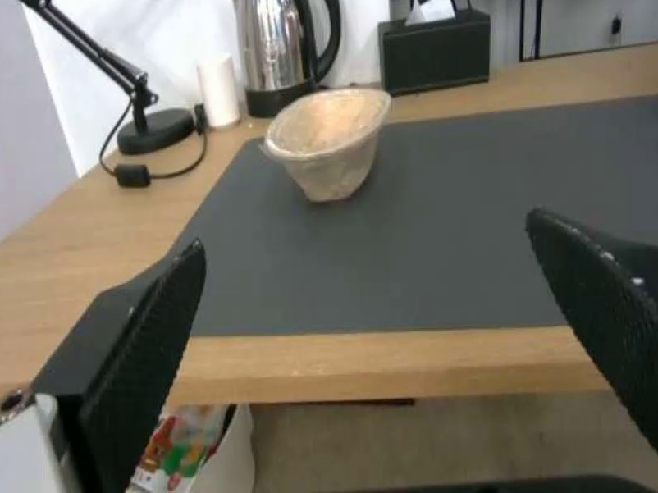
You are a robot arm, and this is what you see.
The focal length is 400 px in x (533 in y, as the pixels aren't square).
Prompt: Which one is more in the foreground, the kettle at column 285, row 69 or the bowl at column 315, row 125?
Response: bowl

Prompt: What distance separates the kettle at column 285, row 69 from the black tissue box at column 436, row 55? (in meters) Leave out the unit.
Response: 0.284

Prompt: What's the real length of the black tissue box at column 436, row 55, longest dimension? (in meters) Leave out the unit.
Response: 0.207

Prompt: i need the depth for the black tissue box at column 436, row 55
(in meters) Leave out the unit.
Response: 0.757

